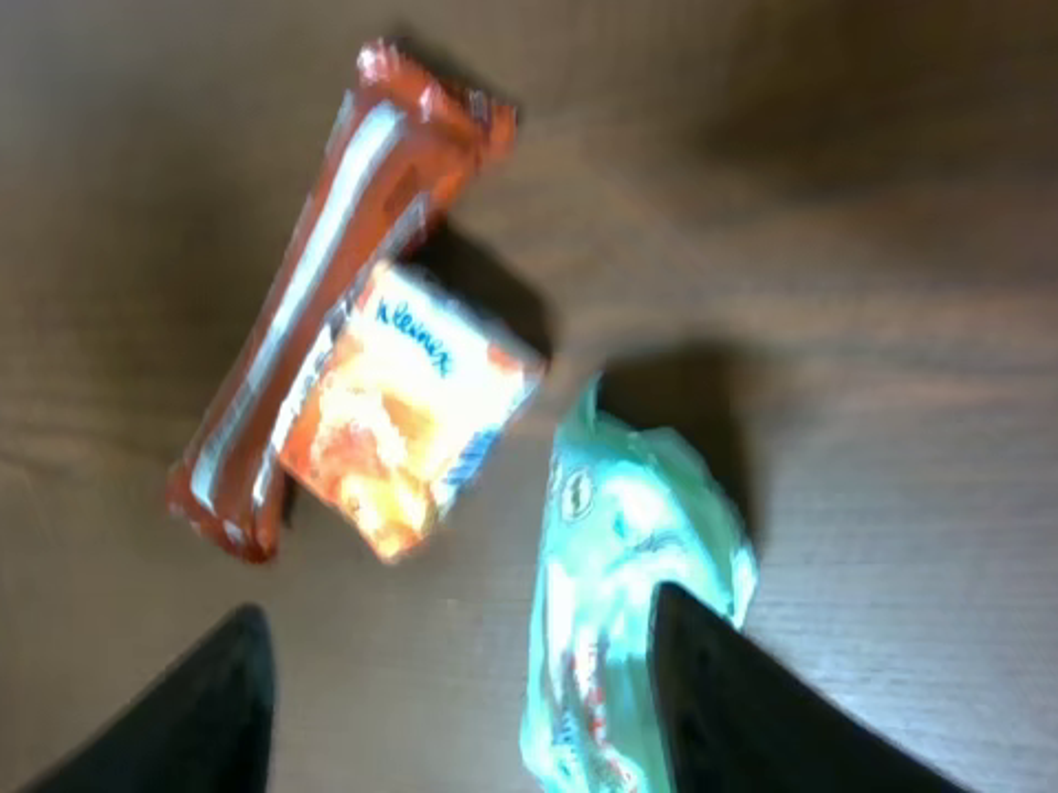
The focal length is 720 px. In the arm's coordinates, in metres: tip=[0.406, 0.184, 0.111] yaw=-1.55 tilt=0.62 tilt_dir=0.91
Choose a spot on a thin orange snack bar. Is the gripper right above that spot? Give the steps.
Thin orange snack bar: at (426, 128)
Going straight down, the gripper lands at: (593, 541)
Gap right in the image ≈ -0.059 m
Gap up in the image ≈ 0.103 m
Image right, in the arm's axes = (cos(yaw), sin(yaw)) = (cos(-1.55), sin(-1.55)) = (0.021, -1.000)
Image up, in the arm's axes = (-sin(yaw), cos(yaw)) = (1.000, 0.021)
Move = gap right × image right + gap up × image up = -0.059 × (0.021, -1.000) + 0.103 × (1.000, 0.021) = (0.102, 0.061) m
New position = tip + move = (0.406, 0.184) + (0.102, 0.061) = (0.508, 0.245) m
Length of the move = √(0.102² + 0.061²) = 0.119 m
Lined up (within 0.02 m)? 0.119 ≥ 0.02, so no
